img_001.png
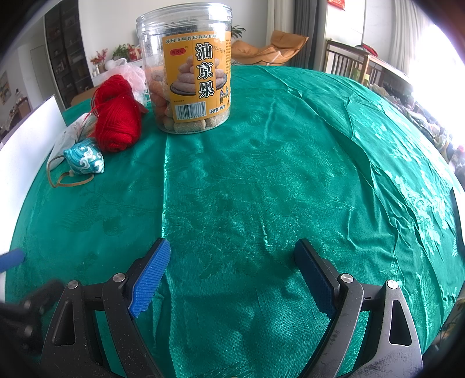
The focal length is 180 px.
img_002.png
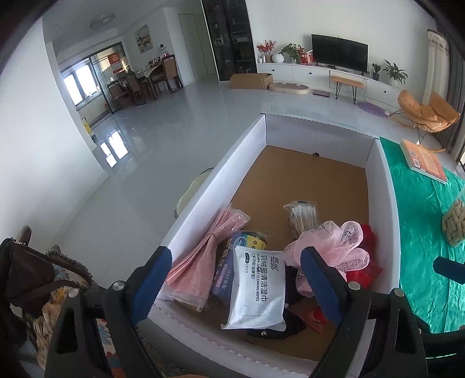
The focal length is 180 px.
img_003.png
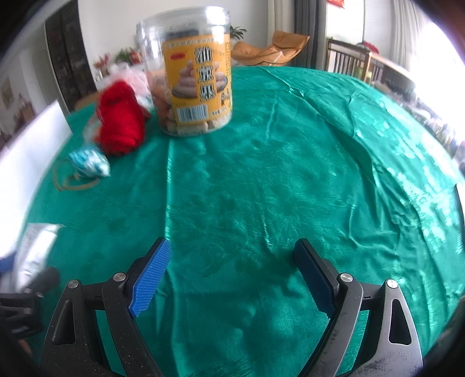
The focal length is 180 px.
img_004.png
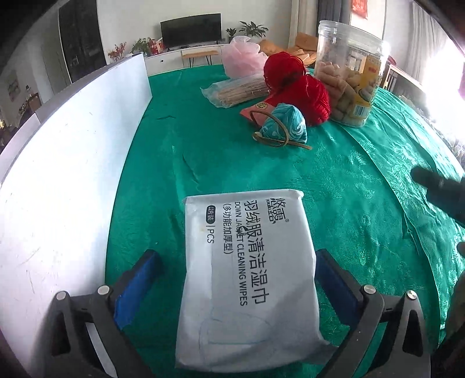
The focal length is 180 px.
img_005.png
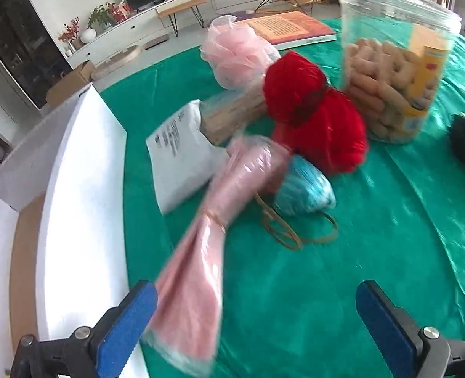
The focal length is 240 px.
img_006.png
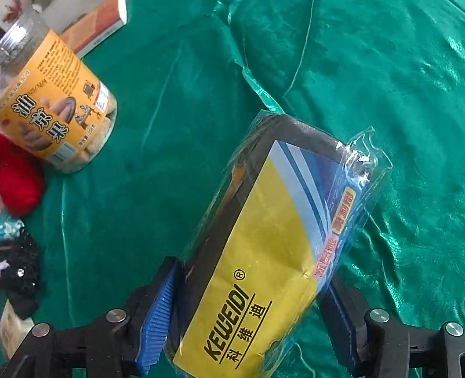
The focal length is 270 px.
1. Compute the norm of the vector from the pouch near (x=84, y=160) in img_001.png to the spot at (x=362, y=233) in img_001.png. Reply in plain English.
I'd say 28.7cm.
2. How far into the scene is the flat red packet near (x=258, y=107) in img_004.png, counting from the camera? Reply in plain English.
18.1cm, roughly.
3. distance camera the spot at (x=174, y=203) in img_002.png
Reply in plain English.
I'd say 117.5cm.
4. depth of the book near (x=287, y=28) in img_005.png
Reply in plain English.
32.5cm from the camera.
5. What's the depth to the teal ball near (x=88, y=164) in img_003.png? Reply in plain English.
I'd estimate 16.3cm.
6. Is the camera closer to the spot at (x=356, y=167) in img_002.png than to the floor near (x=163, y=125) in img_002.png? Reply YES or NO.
YES.
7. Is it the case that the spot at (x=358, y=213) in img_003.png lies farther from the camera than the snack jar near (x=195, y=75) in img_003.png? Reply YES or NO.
NO.
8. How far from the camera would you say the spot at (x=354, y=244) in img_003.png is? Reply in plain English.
11.8cm, roughly.
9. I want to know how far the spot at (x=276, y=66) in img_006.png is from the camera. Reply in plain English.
Estimated at 21.0cm.
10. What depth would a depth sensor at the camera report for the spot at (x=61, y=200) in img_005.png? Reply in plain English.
Its depth is about 15.0cm.
